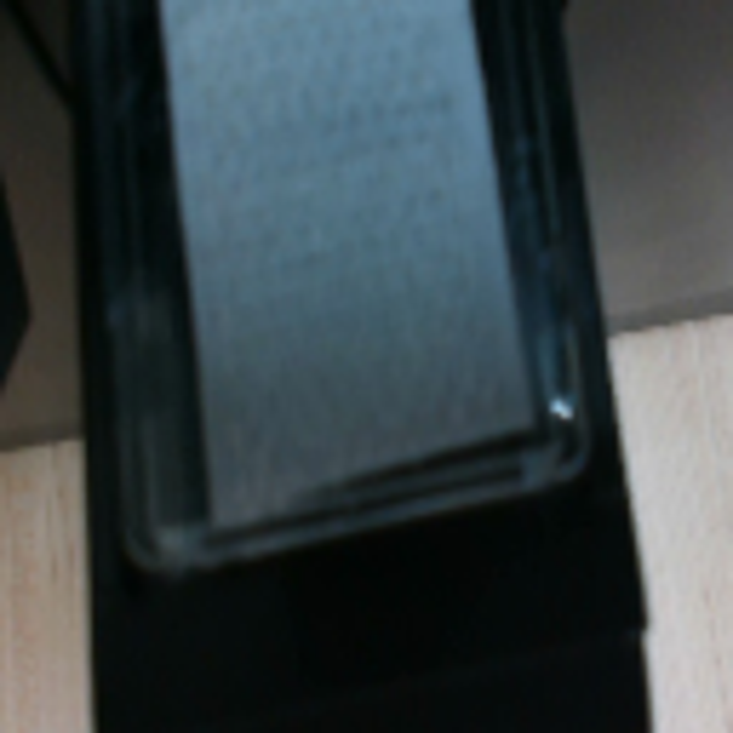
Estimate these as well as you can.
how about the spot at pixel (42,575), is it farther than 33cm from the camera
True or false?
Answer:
false
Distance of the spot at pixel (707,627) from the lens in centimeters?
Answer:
19.1cm
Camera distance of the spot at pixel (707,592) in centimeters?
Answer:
19.2cm
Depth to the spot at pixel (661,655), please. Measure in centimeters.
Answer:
19.0cm
